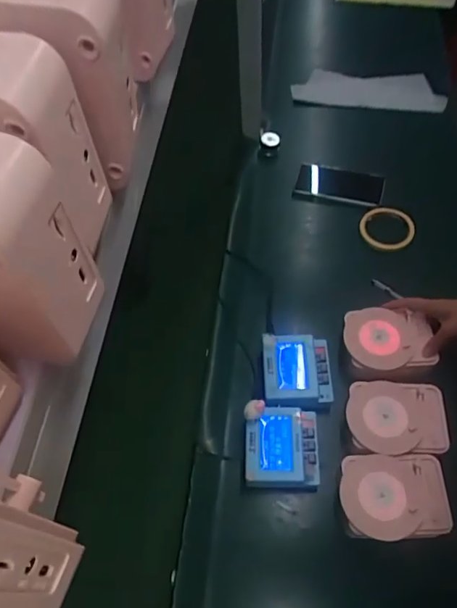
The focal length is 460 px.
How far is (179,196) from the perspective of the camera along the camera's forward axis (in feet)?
2.857

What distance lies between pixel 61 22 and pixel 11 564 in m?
0.207

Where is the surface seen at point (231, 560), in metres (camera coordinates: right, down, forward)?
(0.004, 0.346, 0.589)

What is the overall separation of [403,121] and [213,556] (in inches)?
36.43

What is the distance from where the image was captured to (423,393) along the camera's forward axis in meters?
0.622

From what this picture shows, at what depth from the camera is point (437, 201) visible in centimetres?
95.2

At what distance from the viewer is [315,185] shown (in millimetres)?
927

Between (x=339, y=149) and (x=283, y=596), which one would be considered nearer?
(x=283, y=596)

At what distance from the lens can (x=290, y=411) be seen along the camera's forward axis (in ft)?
2.024

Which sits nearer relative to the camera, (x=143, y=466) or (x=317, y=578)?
(x=317, y=578)

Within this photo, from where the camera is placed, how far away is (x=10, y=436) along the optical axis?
0.205 m

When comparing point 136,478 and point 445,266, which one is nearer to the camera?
point 136,478

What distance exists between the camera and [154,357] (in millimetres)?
817

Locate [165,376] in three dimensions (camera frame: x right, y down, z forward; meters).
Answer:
(-0.115, 0.134, 0.827)

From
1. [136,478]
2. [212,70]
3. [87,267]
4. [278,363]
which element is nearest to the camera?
[87,267]

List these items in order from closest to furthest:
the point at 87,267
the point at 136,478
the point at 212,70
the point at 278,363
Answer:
the point at 87,267 < the point at 278,363 < the point at 136,478 < the point at 212,70

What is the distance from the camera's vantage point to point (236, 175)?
3.089 ft

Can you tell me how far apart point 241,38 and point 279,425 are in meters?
0.762

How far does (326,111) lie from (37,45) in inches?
36.89

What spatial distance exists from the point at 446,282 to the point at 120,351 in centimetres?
74.9

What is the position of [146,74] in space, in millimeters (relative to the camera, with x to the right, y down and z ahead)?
(-56, -156, 332)

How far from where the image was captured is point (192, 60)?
2.918ft

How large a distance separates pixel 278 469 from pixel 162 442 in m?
0.326
